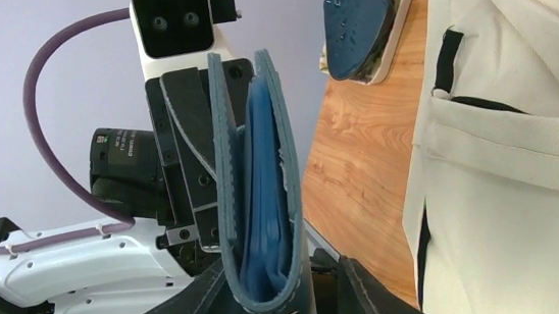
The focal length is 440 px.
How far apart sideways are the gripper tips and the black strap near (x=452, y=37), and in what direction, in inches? right: 4.4 inches
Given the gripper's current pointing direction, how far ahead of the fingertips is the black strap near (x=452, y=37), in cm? about 18.9 centimeters
